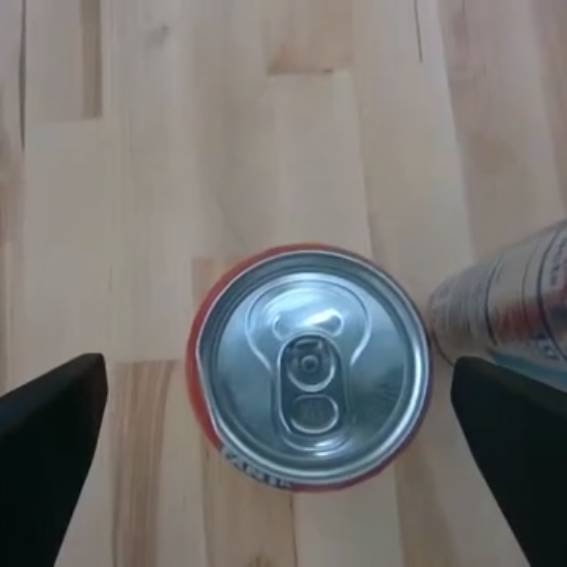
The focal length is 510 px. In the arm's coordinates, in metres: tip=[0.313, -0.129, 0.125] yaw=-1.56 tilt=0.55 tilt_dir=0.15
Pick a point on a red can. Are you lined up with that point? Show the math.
Red can: pixel (309, 366)
Where the gripper would land: (281, 378)
Offset right in the image ~ 0.007 m
Offset up in the image ~ 0.003 m
Image right, in the arm's axes = (cos(yaw), sin(yaw)) = (cos(-1.56), sin(-1.56)) = (0.011, -1.000)
Image up, in the arm's axes = (-sin(yaw), cos(yaw)) = (1.000, 0.011)
Move = offset right * image right + offset up * image up = 0.007 * (0.011, -1.000) + 0.003 * (1.000, 0.011) = (0.003, -0.007) m
New position = tip + move = (0.313, -0.129) + (0.003, -0.007) = (0.316, -0.136) m
Length of the move = sqrt(0.003**2 + (-0.007)**2) = 0.008 m
Lined up (within 0.02 m)? 0.008 < 0.02, so yes
